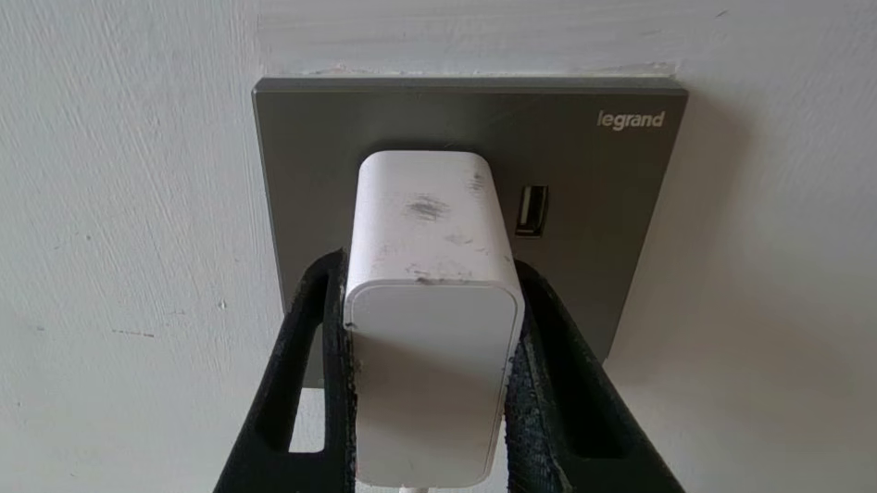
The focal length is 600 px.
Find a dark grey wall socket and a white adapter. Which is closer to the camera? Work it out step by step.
Dark grey wall socket: at (569, 134), depth ≈ 11.8 cm
White adapter: at (432, 289), depth ≈ 9.6 cm
Compare the depths: 9.6 < 11.8
Closer: white adapter
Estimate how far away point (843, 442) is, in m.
0.179
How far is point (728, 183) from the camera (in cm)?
13.0
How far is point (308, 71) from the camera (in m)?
0.122
